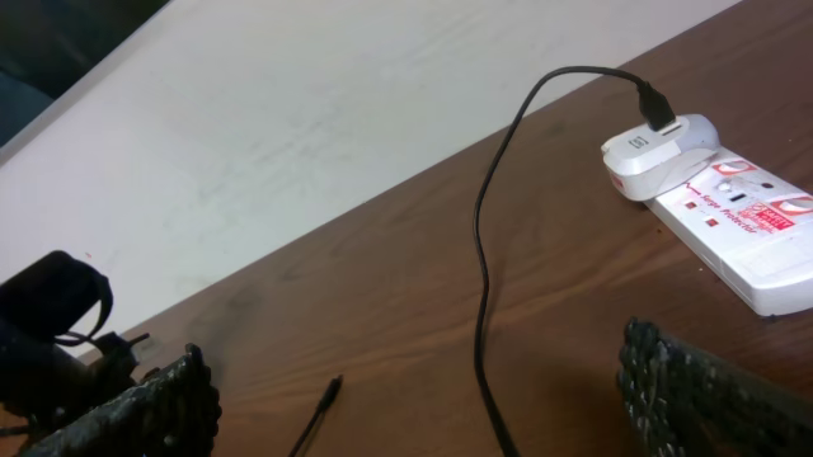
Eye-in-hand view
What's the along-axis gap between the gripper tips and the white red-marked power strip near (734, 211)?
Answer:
The approach-axis offset between the TCP and the white red-marked power strip near (734, 211) is 6.2 inches.
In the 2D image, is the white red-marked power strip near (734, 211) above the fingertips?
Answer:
Yes.
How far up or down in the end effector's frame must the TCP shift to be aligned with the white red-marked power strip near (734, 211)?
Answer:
The up/down offset of the white red-marked power strip near (734, 211) from the tool axis, in the gripper's own frame, is 0.9 inches down.
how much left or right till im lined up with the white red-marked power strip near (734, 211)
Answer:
The lateral offset of the white red-marked power strip near (734, 211) from the gripper fingertips is 7.8 inches right.
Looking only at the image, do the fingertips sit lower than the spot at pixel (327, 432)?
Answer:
No.
